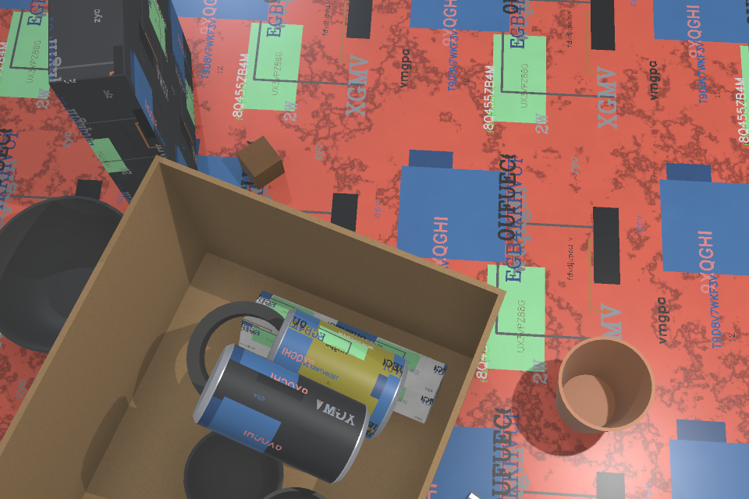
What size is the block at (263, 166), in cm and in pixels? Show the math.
Actual size ~ 4.3 cm
Edge pixels: (249, 145), (272, 180)
Size in pixels = sqrt((272 - 249)**2 + (180 - 145)**2) = 42 px
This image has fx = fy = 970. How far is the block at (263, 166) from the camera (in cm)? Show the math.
Distance = focal length * actual size / size in pixels = 970 * 4.3 / 42 = 99.3 cm
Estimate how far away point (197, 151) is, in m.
1.027
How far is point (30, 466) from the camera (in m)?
0.763
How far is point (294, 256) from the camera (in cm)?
87.3
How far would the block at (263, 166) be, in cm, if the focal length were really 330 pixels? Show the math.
Distance = focal length * actual size / size in pixels = 330 * 4.3 / 42 = 33.8 cm
